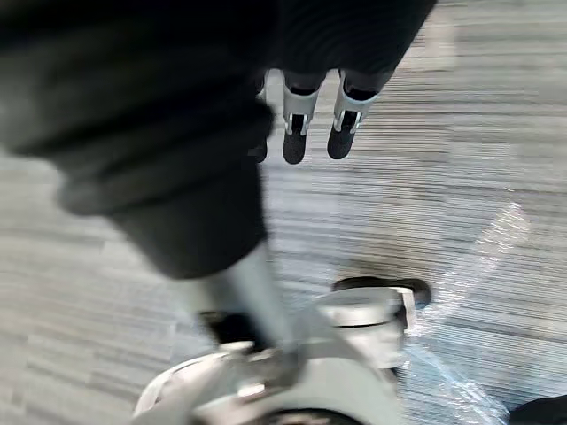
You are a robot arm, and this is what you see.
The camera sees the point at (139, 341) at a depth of 26.2 in.
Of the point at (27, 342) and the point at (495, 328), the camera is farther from the point at (27, 342).
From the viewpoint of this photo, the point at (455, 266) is 19.5 in away.
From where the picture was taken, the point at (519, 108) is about 18.4 in away.
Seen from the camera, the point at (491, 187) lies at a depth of 18.9 in.
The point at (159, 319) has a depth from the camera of 25.8 in.
